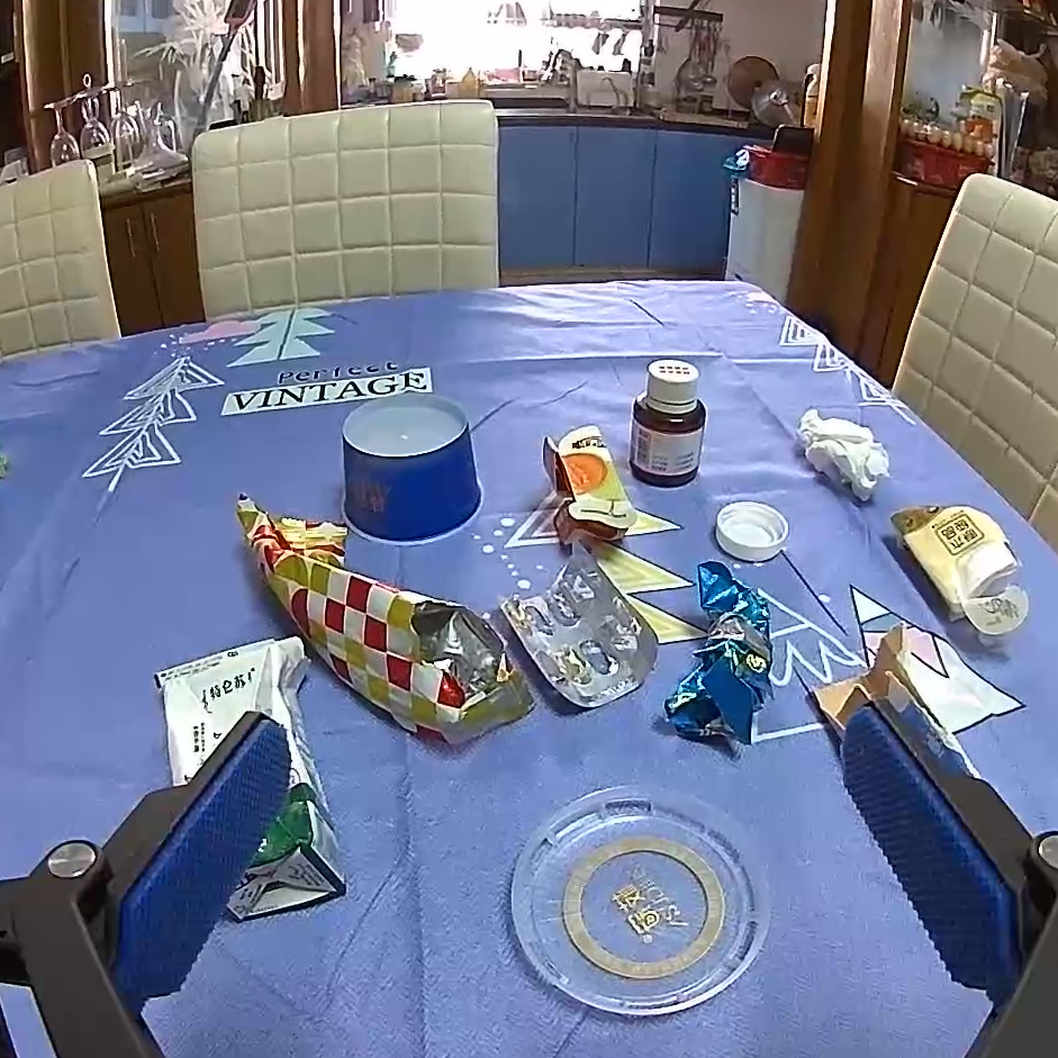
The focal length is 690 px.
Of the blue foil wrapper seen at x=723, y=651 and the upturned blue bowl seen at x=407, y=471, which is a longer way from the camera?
The upturned blue bowl is deeper.
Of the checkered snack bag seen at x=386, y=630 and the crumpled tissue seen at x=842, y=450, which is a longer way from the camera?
The crumpled tissue is deeper.
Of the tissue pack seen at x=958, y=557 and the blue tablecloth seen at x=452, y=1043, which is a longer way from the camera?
The tissue pack is deeper.
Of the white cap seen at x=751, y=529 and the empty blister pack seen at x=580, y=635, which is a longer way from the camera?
The white cap is deeper.
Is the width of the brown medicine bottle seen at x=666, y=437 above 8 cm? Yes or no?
No
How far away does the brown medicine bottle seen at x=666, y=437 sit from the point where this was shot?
That's 40.2 cm.
